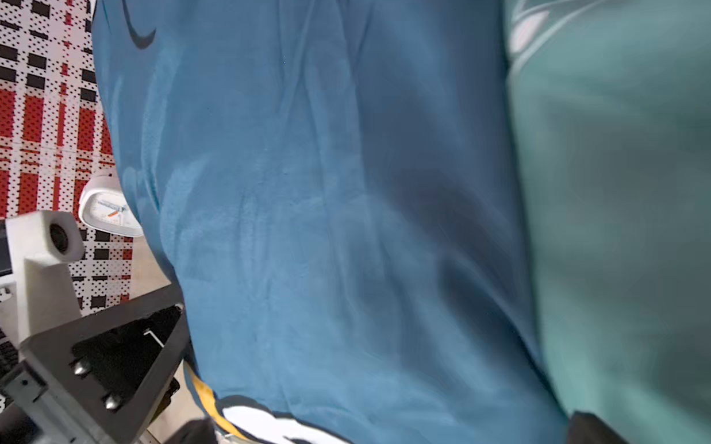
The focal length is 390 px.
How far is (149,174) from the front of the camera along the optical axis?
0.682 ft

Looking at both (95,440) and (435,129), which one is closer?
(435,129)

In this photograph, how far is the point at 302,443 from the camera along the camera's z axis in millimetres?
161

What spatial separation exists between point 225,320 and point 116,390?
7.8 cm

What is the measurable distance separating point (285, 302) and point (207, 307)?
0.182 ft

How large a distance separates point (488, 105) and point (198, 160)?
12.0cm

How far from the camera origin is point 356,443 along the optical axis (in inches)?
5.71

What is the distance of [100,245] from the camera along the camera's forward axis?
73.2 centimetres

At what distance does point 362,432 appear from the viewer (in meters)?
0.142

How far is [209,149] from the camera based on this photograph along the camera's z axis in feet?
0.542

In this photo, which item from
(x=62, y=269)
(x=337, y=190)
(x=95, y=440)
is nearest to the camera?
(x=337, y=190)

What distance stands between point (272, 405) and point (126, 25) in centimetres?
20.5

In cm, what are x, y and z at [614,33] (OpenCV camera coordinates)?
(6.9, -4.6, 9.9)

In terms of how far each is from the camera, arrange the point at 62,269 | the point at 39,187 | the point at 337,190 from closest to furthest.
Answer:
the point at 337,190 → the point at 62,269 → the point at 39,187

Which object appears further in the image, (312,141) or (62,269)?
(62,269)

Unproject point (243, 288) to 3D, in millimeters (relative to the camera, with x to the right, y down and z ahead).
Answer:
(-44, 25, 158)

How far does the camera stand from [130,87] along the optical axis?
0.222m

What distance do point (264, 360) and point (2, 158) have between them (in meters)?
0.736

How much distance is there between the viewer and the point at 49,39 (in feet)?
2.301

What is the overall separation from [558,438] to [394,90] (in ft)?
0.373

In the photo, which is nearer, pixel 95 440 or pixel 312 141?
pixel 312 141

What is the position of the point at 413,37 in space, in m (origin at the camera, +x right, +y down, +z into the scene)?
(0.018, -0.051, 0.115)

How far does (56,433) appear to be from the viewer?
0.205 meters
